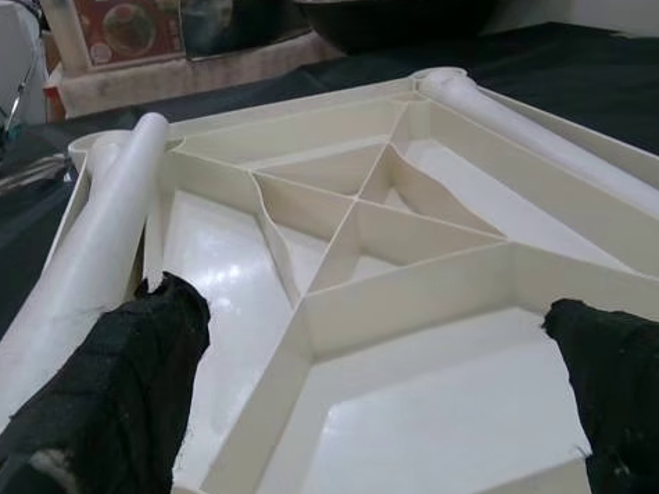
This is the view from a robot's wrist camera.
Input: what is distance of point <108, 92> to the camera
No need to be exact.
Output: ~983 mm.
Input: At what distance from the camera does point <475, 176> appear? No need to be exact.
Output: ~392 mm.
Input: Give me the depth of point <156, 231>. No need to be exact.
Output: ~345 mm.
Input: Straight-line distance, point <432, 118> to point <475, 176>? No need to be exact.
Output: ~112 mm.
Input: Find which of point <432, 118> and point <125, 387> lies farther from the camera.
Output: Point <432, 118>.
